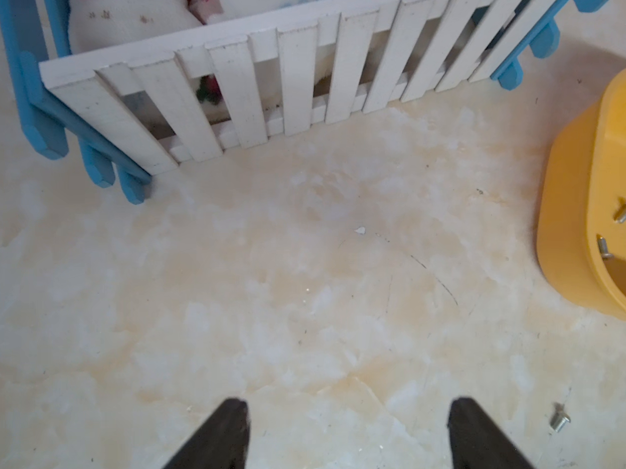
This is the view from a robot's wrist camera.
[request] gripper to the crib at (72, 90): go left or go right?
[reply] With respect to the fingers, the crib is located on the left.
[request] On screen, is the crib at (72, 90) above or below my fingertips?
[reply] In the photo, the crib at (72, 90) is above the fingertips.
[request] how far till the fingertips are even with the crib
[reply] The gripper's remaining advance to be level with the crib is 3.4 in.
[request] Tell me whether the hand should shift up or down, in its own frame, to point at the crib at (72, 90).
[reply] To aim directly at the crib at (72, 90), the end effector must shift, in its own frame, up.
